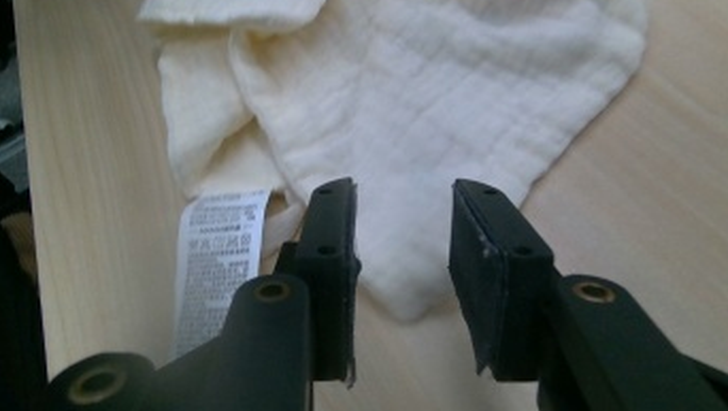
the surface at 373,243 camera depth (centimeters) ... 14.6
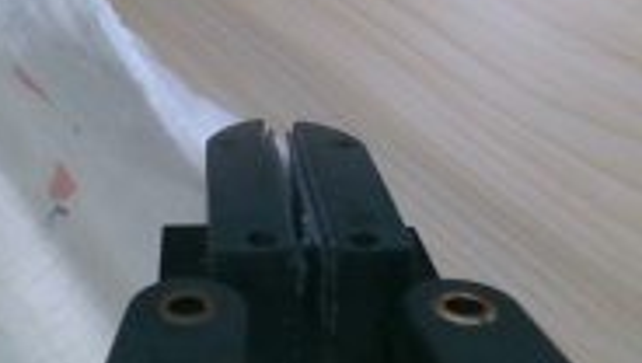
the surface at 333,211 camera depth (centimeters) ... 8.4
